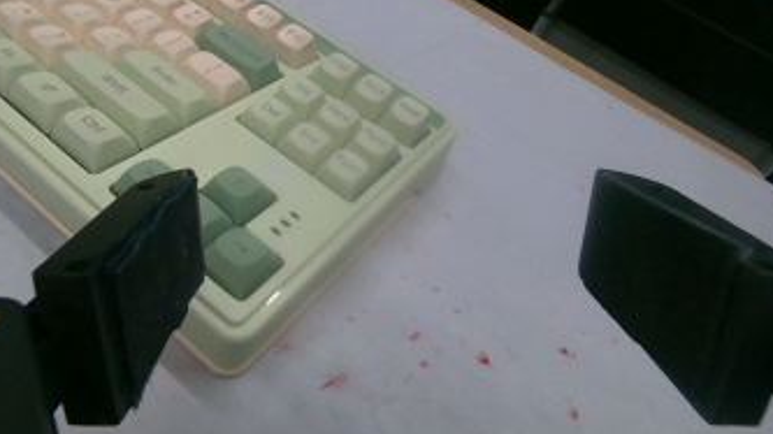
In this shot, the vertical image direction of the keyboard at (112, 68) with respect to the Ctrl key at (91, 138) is up.
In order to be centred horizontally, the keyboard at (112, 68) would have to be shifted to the right.
